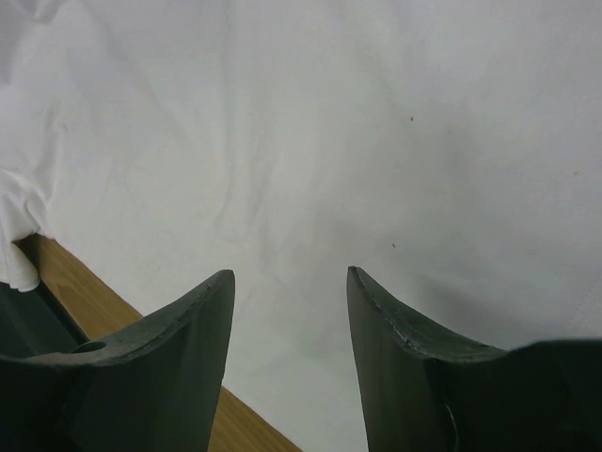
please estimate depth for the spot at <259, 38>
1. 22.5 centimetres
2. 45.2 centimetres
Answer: 1
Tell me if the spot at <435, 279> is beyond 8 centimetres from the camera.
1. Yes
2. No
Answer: 1
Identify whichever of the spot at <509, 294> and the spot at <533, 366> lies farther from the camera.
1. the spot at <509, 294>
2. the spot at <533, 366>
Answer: 1
